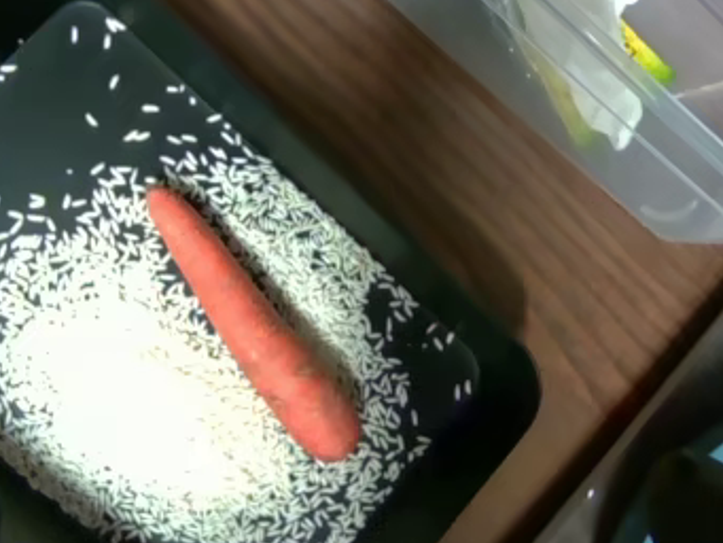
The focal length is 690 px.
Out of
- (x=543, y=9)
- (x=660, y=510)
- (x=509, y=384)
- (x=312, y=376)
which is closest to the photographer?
(x=660, y=510)

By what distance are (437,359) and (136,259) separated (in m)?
0.14

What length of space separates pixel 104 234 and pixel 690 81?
294 millimetres

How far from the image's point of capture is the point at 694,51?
1.156 ft

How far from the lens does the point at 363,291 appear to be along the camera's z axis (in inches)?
12.23

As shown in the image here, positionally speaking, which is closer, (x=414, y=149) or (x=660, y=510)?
(x=660, y=510)

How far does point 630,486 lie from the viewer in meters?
0.35

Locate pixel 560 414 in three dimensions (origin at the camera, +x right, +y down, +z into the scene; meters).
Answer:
(0.096, 0.069, 0.340)

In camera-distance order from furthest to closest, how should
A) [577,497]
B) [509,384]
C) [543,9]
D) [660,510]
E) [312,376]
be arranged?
[577,497] > [509,384] > [312,376] > [543,9] > [660,510]

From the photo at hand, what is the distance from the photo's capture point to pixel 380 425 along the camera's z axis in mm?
315

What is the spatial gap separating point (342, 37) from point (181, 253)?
0.405ft

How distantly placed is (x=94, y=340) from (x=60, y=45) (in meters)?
0.12

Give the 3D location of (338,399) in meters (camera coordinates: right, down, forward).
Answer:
(-0.010, 0.052, 0.285)

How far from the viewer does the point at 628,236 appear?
0.35 metres

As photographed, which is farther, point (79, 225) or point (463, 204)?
point (463, 204)

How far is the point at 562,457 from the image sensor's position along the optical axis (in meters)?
0.34

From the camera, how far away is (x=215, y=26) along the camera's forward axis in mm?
296

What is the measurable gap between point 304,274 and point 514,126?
0.409 feet

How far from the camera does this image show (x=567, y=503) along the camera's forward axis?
0.34 meters

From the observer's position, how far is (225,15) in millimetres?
297

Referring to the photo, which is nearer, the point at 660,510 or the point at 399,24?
the point at 660,510

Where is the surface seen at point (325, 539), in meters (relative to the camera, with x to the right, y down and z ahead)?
(-0.017, 0.119, 0.310)

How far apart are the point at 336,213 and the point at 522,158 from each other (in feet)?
0.32
